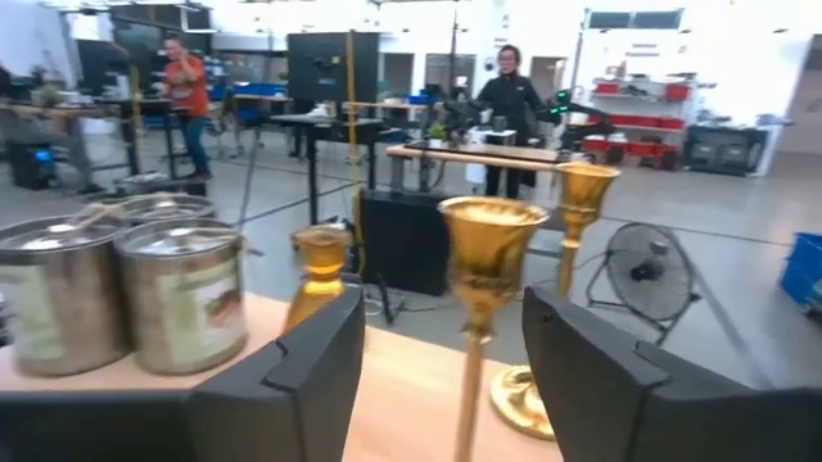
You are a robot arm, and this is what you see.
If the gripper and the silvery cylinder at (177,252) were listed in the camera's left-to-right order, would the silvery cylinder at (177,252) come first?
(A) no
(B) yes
(B) yes
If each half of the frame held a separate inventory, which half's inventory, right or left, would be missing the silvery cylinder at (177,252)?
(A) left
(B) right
(B) right
